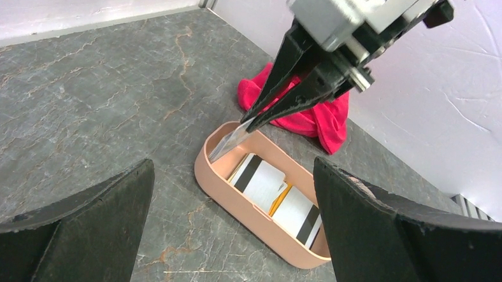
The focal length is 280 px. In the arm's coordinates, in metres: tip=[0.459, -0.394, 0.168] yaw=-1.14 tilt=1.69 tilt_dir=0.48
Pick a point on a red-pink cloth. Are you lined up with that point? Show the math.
Red-pink cloth: at (318, 122)
Spot straight below the gripper: (165, 264)
Error right in the image ≈ 0.190 m
Error up in the image ≈ 0.223 m
Image right, in the arm's axes = (cos(yaw), sin(yaw)) = (cos(-1.14), sin(-1.14)) = (0.418, -0.909)
Image up, in the arm's axes = (-sin(yaw), cos(yaw)) = (0.909, 0.418)
Move = error right · image right + error up · image up = 0.190 · (0.418, -0.909) + 0.223 · (0.909, 0.418) = (0.282, -0.079) m
Target = tip + move = (0.459, -0.394) + (0.282, -0.079) = (0.741, -0.473) m
Distance to move = √(0.282² + (-0.079)²) = 0.293 m
Lined up (within 0.02 m)? 0.293 ≥ 0.02, so no
